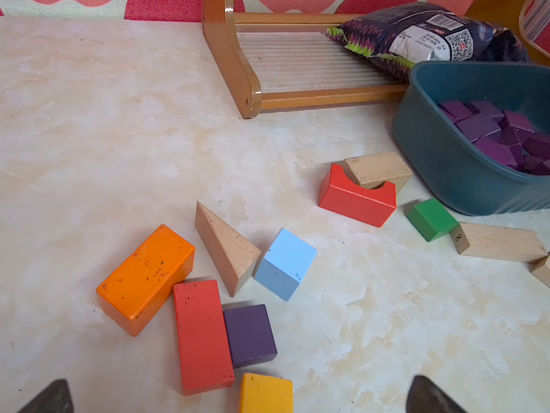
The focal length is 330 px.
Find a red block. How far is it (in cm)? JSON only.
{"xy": [207, 368], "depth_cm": 19.0}
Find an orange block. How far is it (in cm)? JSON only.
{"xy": [134, 292], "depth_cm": 19.5}
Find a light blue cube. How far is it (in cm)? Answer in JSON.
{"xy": [285, 261], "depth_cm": 22.3}
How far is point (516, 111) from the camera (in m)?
0.409
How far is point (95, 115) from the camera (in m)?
0.324
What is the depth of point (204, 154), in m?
0.314
